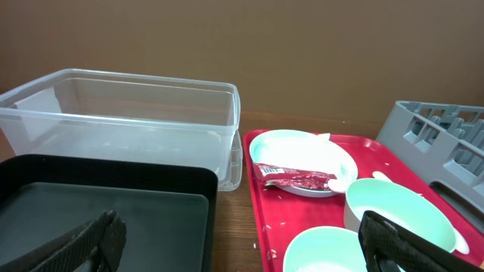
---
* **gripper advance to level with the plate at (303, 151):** 34.1 cm
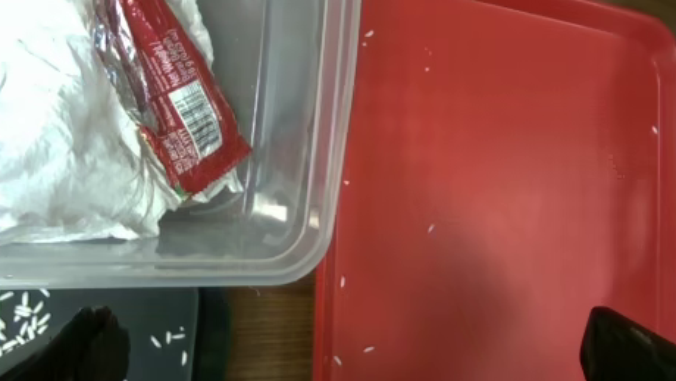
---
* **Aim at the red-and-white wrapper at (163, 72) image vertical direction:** up
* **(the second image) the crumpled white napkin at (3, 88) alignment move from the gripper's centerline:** left: 12.4 cm, up: 2.2 cm
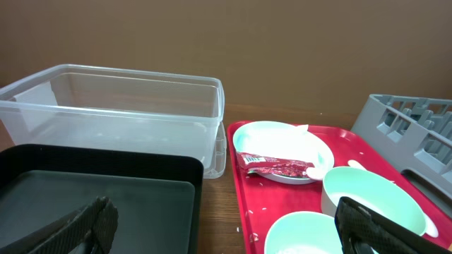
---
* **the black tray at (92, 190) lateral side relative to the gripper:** left
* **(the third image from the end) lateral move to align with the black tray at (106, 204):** left: 17.2 cm
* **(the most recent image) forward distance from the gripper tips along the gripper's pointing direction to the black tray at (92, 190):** 16.7 cm
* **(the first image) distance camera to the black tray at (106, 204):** 30.9 cm
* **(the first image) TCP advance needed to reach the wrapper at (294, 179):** 21.9 cm
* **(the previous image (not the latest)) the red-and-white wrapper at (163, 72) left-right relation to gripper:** left
